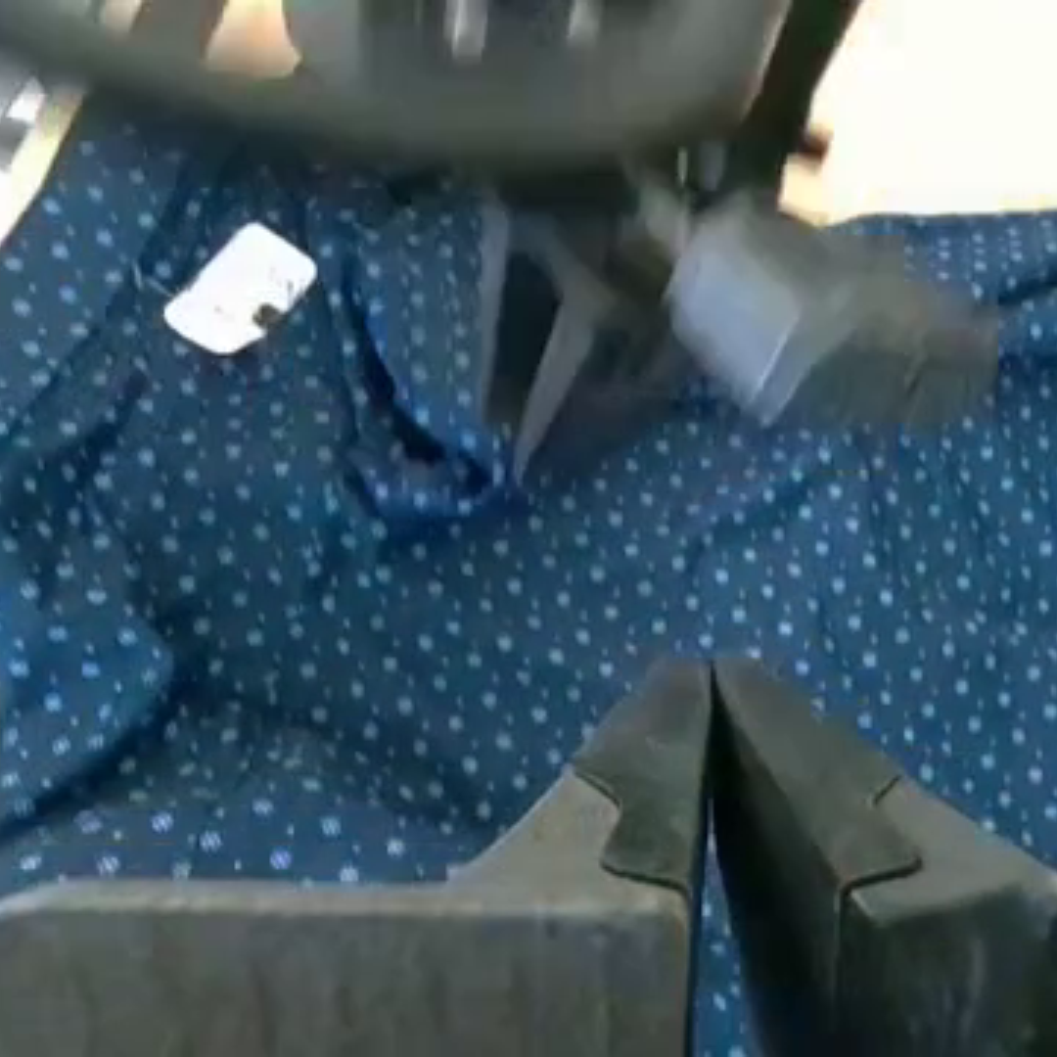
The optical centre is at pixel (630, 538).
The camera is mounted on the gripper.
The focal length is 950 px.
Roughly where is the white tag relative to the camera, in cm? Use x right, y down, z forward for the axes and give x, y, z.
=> (-14.0, -9.6, 35.3)
